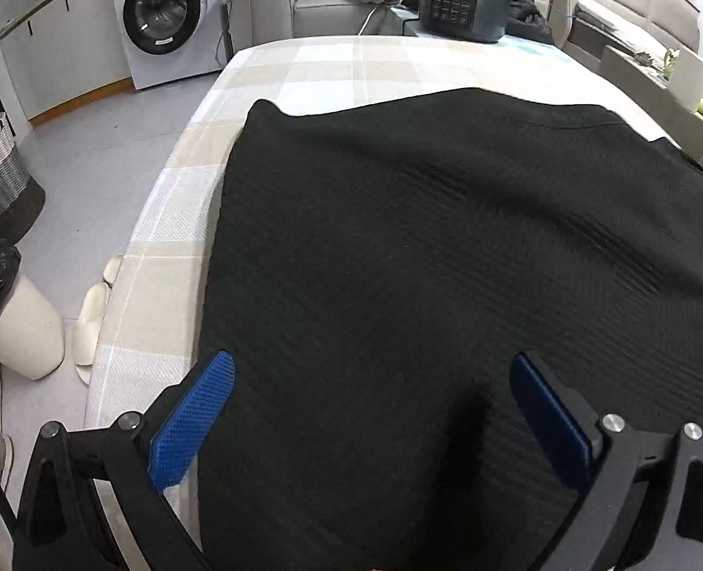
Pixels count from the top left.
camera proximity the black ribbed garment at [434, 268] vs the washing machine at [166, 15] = The black ribbed garment
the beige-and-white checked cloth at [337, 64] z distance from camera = 37.0 centimeters
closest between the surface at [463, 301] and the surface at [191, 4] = The surface at [463, 301]
